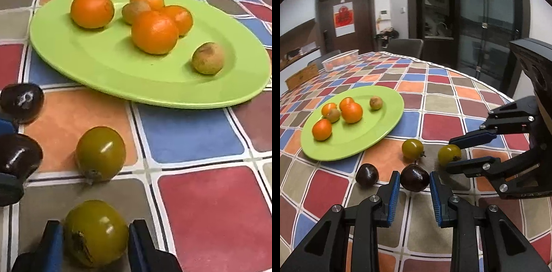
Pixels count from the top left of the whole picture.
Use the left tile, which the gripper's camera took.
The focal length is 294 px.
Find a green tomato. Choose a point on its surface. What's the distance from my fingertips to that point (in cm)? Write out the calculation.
Where the fingertips would meet: pixel (98, 230), depth ≈ 12.9 cm
Green tomato: pixel (95, 233), depth ≈ 11.4 cm
Forward = object depth - fingertip depth = 11.4 - 12.9 = -1.5 cm
Right of the fingertips ≈ -0.1 cm
Down from the fingertips ≈ -0.3 cm
Straight-line distance = √(forward² + right² + down²) = √((-1.5)² + (-0.1)² + (-0.3)²) = 1.5 cm
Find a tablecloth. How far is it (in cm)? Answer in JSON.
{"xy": [225, 216], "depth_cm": 14.8}
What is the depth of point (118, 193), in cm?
15.6
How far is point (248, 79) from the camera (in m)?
0.20
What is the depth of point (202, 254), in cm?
13.4
